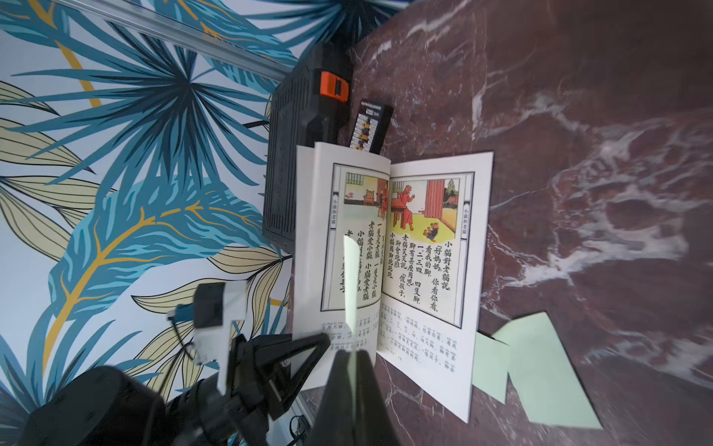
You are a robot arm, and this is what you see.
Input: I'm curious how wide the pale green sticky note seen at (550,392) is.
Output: Probably around 2.0 inches.
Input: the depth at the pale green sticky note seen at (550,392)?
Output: Around 8.1 inches.
